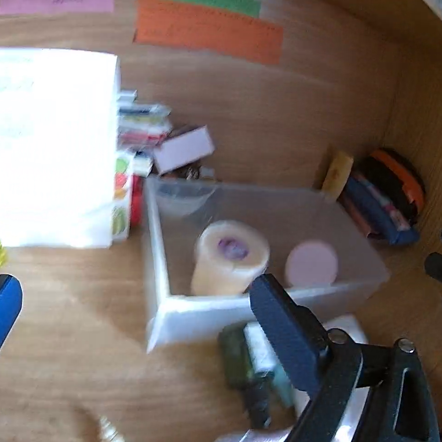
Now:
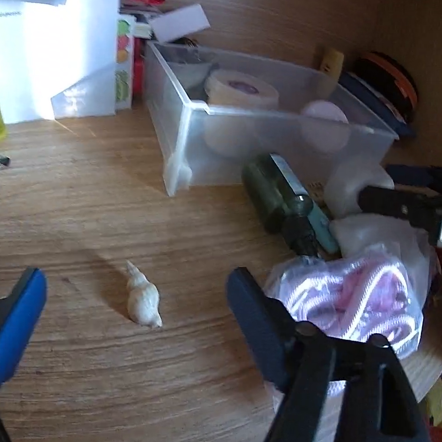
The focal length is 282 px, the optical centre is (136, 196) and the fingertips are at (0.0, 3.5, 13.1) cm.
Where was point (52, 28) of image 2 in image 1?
[48, 167]
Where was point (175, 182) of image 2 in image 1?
[153, 342]
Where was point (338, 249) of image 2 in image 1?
[293, 407]
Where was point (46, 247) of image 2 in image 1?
[37, 389]
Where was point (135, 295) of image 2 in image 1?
out of view
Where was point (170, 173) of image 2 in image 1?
[150, 333]
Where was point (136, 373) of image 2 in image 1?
out of view
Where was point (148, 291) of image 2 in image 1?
out of view
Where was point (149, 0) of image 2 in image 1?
[148, 137]
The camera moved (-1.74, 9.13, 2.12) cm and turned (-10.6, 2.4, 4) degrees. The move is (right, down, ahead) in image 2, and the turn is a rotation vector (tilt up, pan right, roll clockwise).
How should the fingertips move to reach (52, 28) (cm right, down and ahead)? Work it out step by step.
Match in image 1: (48, 167)
Lens distortion: too large to triangulate
Depth ≈ 22.3 cm
Right of the camera ≈ -7.9 cm
Down from the camera ≈ -15.9 cm
Offset = (right, down, depth) − fingertips = (-7.9, -15.9, 22.3) − (0.0, 3.5, 13.1) = (-7.9, -19.4, 9.2) cm
Between the fingers? no
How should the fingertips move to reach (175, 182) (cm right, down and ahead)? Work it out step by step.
Match in image 1: (153, 342)
Lens distortion: too large to triangulate
Depth ≈ 20.9 cm
Right of the camera = (x − centre x) × depth ÷ focal length = (175 − 136) × 20.9 ÷ 282 = 2.9 cm
Down from the camera = (y − centre y) × depth ÷ focal length = (182 − 196) × 20.9 ÷ 282 = -1.0 cm
Offset = (right, down, depth) − fingertips = (2.9, -1.0, 20.9) − (0.0, 3.5, 13.1) = (2.9, -4.5, 7.8) cm
Between the fingers? no
